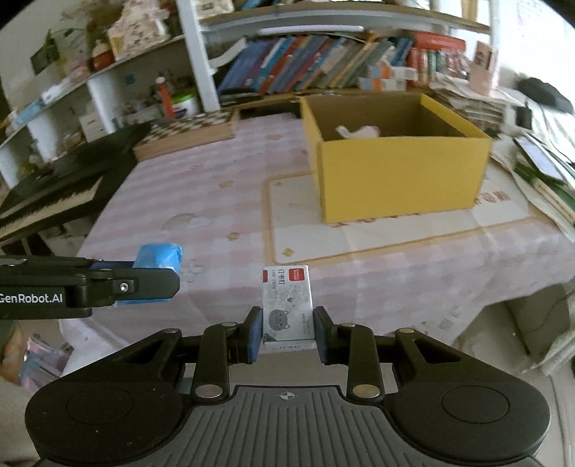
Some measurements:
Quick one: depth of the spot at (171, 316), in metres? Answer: Around 0.335 m
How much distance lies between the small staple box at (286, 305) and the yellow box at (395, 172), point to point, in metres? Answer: Around 0.229 m
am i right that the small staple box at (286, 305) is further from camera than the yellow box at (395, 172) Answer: Nope
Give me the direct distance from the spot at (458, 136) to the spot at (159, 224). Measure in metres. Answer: Around 0.496 m
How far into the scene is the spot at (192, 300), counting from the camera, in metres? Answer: Around 0.309 m
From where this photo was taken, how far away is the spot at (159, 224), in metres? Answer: Around 0.404 m
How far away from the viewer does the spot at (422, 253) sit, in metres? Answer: Around 0.296 m
